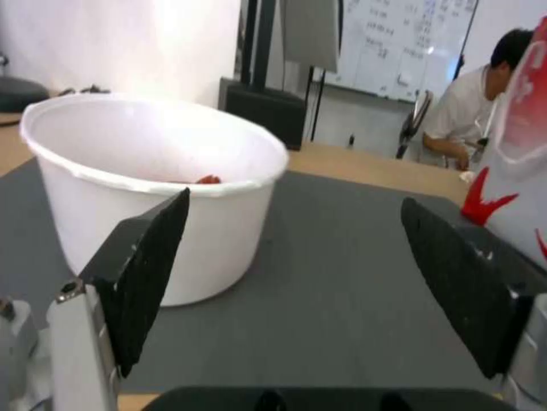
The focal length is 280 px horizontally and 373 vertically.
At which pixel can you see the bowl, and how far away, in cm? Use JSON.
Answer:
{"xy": [153, 188], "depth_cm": 17.2}

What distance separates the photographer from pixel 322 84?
6.772ft

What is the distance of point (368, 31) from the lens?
2703 millimetres

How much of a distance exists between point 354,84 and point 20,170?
9.505 ft

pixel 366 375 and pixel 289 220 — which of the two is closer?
pixel 366 375

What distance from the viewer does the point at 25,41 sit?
63.9cm

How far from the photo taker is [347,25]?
8.706 ft

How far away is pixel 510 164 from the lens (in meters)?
0.456

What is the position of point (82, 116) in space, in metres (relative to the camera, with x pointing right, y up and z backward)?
(-0.198, 0.072, -0.286)

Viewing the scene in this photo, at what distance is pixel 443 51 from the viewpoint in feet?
9.389

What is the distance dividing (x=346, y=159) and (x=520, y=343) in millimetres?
682

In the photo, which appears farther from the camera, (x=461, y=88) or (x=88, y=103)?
(x=461, y=88)

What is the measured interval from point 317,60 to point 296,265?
5.527 feet

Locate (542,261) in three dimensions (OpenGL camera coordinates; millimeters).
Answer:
(419, -62, -427)

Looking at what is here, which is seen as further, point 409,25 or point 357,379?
point 409,25

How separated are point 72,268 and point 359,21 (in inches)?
116.80

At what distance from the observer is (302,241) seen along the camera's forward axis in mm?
362

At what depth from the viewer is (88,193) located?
17.9cm
